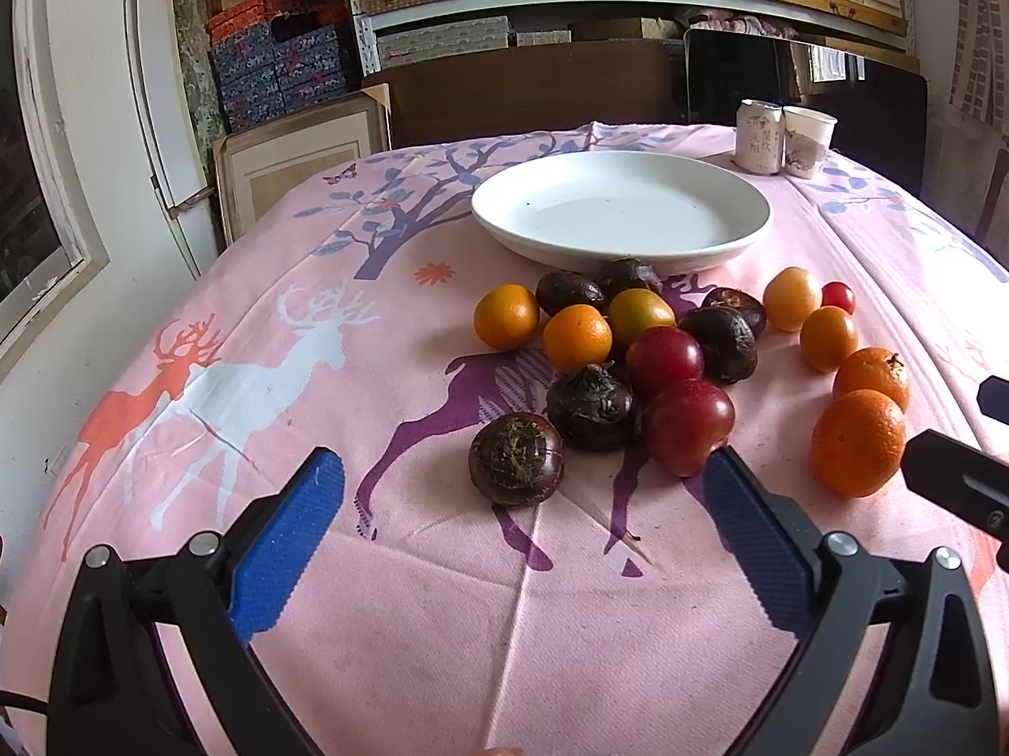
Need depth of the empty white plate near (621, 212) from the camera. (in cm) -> I'd estimate 38.1 cm.
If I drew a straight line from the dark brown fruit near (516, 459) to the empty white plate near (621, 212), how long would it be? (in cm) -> Approximately 27.9 cm.
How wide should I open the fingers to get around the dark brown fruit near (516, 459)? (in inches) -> It measures about 1.6 in.
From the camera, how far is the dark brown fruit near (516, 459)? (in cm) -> Roughly 16.9 cm.
